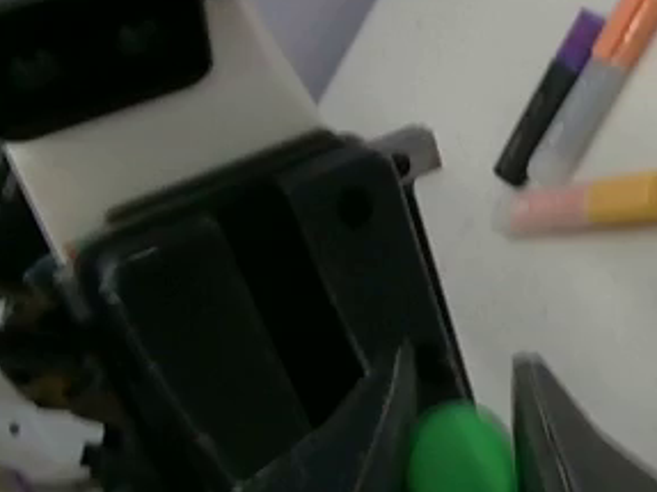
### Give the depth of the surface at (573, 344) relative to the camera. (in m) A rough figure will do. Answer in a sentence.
The surface at (573, 344) sits 0.43 meters from the camera.

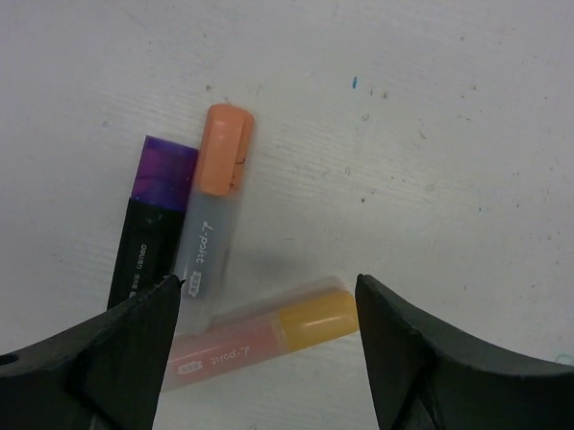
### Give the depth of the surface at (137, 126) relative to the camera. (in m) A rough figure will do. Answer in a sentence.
The surface at (137, 126) sits 0.20 meters from the camera.

